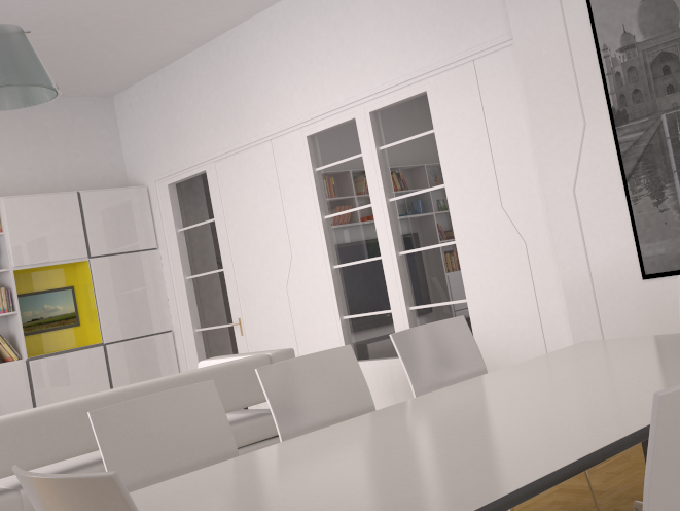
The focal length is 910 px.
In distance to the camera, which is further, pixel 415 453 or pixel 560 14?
pixel 560 14

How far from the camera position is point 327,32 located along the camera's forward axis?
699cm

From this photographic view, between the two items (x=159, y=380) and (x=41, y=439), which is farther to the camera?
(x=159, y=380)

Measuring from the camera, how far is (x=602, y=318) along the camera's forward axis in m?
5.29

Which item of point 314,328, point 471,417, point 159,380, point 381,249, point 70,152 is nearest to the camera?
point 471,417

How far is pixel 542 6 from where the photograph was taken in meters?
5.32

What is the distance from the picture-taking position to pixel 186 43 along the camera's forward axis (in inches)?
320

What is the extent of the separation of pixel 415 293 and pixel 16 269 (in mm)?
3808

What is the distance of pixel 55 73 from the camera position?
27.4ft

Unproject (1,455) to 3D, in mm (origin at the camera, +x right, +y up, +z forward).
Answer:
(-1531, -904, 4240)

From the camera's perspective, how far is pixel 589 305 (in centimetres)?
534

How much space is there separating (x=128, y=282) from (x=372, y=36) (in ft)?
12.4

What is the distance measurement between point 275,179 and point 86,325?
261 cm

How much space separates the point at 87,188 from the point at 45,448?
17.3 feet

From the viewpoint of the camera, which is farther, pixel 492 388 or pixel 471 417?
pixel 492 388

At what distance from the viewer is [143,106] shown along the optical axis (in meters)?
9.15

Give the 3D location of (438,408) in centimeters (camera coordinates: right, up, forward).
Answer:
(32, -50, 297)

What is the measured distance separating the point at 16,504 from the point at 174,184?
5100 mm

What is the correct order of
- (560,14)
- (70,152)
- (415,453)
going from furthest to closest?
(70,152) > (560,14) > (415,453)

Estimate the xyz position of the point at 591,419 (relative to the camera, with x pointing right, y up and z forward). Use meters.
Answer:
(0.64, -0.42, 2.32)

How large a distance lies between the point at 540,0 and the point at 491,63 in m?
0.63

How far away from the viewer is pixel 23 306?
858cm

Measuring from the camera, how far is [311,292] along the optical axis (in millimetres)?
7525
